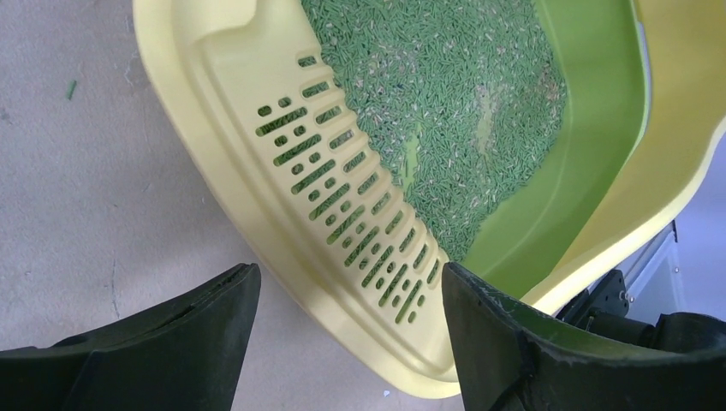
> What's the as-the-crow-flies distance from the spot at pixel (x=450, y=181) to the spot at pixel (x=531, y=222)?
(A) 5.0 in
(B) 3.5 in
(B) 3.5 in
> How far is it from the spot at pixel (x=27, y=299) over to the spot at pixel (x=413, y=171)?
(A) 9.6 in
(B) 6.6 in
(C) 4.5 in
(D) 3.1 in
(A) 9.6 in
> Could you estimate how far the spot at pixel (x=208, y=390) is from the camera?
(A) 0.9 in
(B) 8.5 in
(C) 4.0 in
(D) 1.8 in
(C) 4.0 in
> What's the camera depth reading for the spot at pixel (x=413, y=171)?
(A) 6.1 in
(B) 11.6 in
(B) 11.6 in
